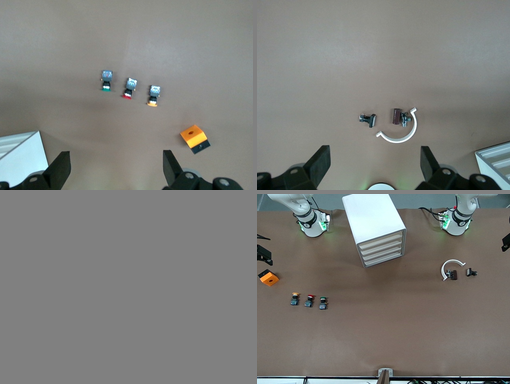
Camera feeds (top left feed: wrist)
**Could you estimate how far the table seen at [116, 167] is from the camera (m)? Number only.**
0.691

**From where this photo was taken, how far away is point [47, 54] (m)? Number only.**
0.601

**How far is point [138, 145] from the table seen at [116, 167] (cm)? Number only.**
14.2

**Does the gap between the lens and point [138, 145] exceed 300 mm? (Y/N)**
Y

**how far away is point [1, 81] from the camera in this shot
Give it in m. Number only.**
0.619

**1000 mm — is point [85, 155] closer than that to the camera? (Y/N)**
Y

